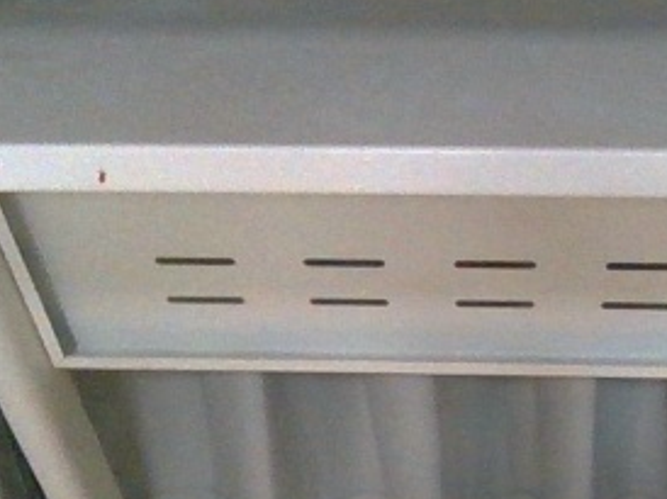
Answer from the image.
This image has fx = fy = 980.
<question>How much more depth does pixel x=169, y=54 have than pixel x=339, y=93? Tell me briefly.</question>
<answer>By about 6.9 centimeters.</answer>
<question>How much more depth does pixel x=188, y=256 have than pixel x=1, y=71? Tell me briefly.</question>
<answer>By about 12.9 centimeters.</answer>
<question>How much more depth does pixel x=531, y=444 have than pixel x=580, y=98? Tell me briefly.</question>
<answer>By about 31.3 centimeters.</answer>
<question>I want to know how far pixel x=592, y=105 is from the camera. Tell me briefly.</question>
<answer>It's about 39.5 centimeters away.</answer>
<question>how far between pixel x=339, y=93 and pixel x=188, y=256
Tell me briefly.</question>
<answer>That's roughly 20.7 centimeters.</answer>
